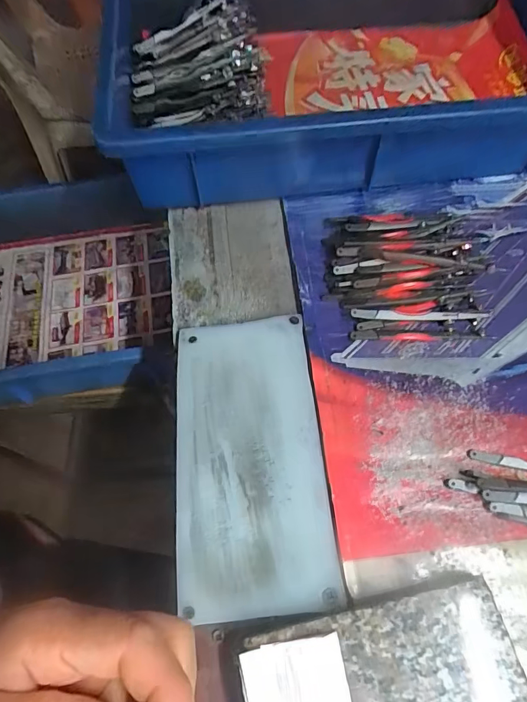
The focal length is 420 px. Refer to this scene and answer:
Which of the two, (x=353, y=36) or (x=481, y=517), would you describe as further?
(x=353, y=36)

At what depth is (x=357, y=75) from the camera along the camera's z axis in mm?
496

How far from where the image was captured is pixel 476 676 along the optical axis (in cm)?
18.5

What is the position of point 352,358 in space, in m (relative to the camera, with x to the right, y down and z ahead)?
(0.066, 0.007, 0.309)

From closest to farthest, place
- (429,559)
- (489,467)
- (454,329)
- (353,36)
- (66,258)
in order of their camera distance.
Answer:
(429,559) < (489,467) < (454,329) < (353,36) < (66,258)

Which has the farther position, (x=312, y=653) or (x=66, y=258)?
(x=66, y=258)

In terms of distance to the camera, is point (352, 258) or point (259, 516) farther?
point (352, 258)

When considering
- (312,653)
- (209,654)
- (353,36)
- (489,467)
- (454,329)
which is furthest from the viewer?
(353,36)

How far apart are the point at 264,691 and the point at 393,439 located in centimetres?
16.3

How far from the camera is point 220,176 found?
1.205 feet

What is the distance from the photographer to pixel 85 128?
0.912m

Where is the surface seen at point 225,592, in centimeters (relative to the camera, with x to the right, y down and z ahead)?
(-2.1, 13.8, 22.4)

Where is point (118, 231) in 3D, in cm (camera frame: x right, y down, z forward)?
(-20.7, -16.7, 63.9)

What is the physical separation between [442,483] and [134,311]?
17.15 inches

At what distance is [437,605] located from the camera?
7.97 inches

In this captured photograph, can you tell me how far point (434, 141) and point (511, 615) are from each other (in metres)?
0.343

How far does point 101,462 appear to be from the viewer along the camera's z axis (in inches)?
35.35

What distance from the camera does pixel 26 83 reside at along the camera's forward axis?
856 mm

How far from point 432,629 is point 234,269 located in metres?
0.290

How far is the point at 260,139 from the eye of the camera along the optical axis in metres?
0.333

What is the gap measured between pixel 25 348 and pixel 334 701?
0.521m

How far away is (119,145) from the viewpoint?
13.27 inches

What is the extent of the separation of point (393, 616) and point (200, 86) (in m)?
0.438
